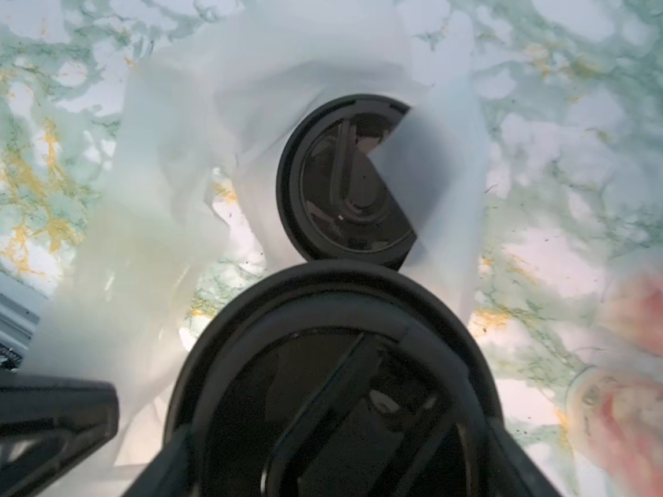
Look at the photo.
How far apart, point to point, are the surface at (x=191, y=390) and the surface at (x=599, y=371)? Straight line: 36.3 centimetres.
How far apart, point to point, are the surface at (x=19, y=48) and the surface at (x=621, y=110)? Straight line: 59.0 centimetres.
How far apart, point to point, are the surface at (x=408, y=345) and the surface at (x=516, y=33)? Straight line: 38.3 centimetres.
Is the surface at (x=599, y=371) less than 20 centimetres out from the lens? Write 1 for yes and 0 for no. 0
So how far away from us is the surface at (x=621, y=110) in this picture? About 36.2 centimetres.
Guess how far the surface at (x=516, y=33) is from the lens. 36.6 centimetres or so.
